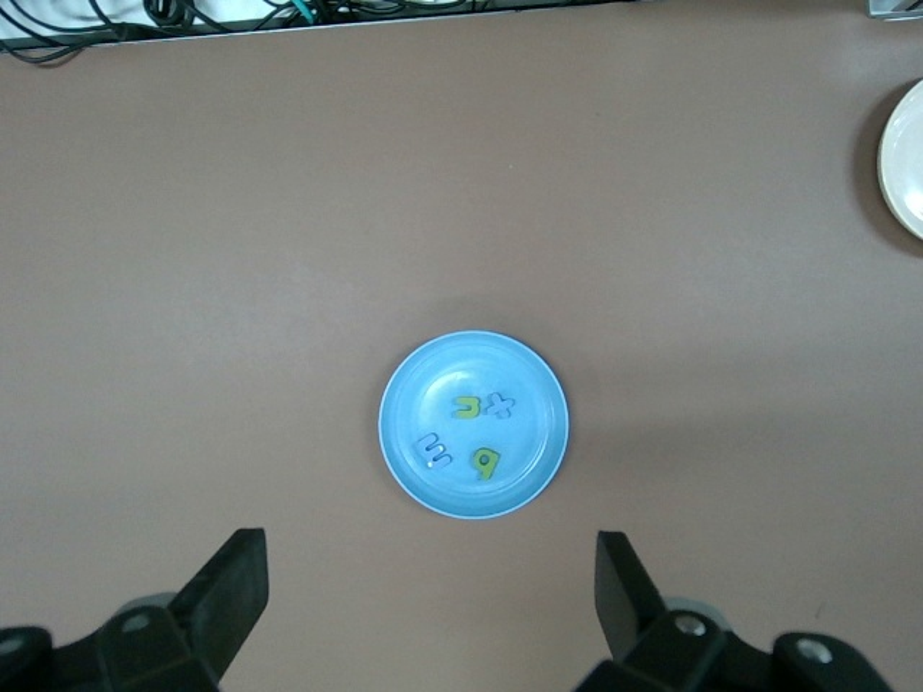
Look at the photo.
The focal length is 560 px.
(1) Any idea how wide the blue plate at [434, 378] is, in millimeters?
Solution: Just about 201 mm.
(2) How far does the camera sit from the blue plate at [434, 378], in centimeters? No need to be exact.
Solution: Around 61 cm.
